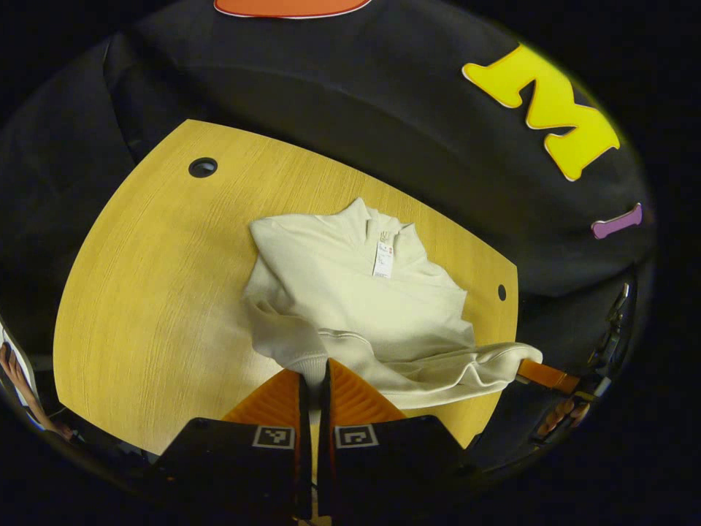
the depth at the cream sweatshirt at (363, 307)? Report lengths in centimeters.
Approximately 34.4 cm.
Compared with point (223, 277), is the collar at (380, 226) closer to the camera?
No.
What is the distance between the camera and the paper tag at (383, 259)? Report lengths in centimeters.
Somewhere near 38.5 cm.
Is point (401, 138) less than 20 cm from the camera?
No.
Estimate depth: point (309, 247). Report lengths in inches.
Somewhere near 12.9 in.
